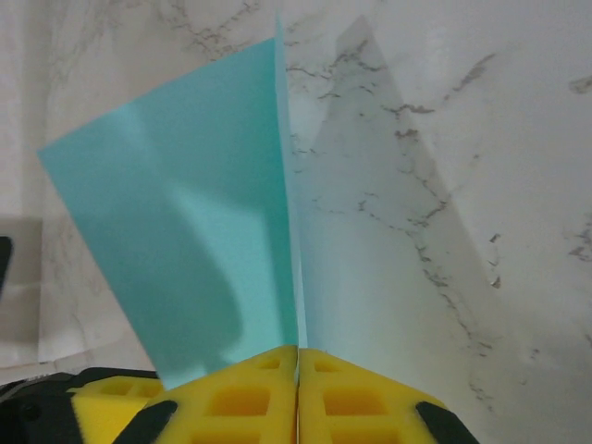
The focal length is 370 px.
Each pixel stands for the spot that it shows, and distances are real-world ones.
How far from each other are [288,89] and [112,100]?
0.213 meters

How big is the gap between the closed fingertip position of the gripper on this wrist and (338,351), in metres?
0.030

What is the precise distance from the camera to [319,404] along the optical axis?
0.063 metres

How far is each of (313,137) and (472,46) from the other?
0.182 feet

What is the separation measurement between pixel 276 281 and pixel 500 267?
61mm

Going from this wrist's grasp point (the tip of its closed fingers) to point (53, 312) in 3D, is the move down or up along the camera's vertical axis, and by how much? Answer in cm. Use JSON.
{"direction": "down", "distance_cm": 7.3}

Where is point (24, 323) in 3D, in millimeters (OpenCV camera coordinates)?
(-423, 153, 562)

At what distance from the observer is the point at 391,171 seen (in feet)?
0.345

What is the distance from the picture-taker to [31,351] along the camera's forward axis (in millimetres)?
572

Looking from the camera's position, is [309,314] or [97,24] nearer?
[309,314]

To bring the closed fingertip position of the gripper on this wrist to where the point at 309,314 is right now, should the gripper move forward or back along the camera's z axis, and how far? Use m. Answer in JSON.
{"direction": "forward", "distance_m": 0.035}

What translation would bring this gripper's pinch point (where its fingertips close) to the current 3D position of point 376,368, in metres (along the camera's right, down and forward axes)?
(0.024, 0.007, 0.015)

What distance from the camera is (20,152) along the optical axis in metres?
0.536

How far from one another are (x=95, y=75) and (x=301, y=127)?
0.278 meters

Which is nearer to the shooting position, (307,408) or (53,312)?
(307,408)

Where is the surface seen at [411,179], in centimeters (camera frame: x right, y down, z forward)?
(3.2, -1.2, 10.1)

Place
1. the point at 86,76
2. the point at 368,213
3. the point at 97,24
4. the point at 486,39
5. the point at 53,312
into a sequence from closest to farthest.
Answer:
the point at 486,39 < the point at 368,213 < the point at 97,24 < the point at 86,76 < the point at 53,312

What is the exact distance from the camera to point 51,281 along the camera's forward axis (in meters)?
0.461

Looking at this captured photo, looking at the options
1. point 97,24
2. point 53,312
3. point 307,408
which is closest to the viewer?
point 307,408

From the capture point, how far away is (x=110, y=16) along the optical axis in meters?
0.291

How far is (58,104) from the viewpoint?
16.99 inches

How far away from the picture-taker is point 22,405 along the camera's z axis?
4.79 inches

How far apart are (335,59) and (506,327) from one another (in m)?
0.094

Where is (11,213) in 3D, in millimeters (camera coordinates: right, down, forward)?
(-423, -18, 536)

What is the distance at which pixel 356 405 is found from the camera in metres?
0.072

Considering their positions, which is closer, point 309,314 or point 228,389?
point 228,389
